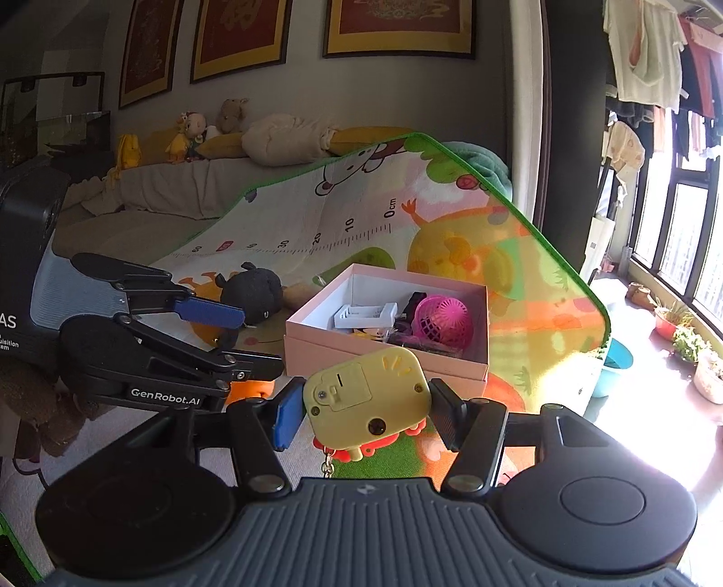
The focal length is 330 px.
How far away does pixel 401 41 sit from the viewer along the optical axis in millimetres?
1121

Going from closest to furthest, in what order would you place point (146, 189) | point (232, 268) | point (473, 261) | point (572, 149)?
point (473, 261)
point (232, 268)
point (572, 149)
point (146, 189)

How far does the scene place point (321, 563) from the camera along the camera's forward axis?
1.49 inches

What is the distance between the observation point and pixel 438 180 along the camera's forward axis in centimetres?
59.3

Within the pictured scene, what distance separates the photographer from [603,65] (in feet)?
2.297

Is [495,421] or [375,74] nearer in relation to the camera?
[495,421]

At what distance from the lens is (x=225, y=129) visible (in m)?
1.453

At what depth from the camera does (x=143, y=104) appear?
163.3 cm

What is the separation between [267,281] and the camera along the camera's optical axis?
42.6 cm

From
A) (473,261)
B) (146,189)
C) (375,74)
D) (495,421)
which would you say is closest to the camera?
(495,421)

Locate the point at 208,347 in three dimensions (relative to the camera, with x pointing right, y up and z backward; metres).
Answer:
(-0.191, -0.052, -0.380)

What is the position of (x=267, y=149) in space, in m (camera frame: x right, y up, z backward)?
(-0.387, 0.616, -1.201)

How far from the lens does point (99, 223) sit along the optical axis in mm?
1353

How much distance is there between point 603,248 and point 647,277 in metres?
1.752

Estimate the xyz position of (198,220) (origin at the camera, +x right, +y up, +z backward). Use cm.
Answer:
(-76.9, 38.9, -139.4)

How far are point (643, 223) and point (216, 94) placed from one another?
152.79 inches

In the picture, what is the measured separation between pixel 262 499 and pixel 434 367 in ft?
0.809

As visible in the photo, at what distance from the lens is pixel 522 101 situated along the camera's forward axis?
662 millimetres

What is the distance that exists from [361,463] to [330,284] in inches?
8.84

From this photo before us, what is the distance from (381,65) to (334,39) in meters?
0.273

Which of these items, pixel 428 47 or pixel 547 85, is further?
pixel 428 47

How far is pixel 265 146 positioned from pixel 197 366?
1.296 m
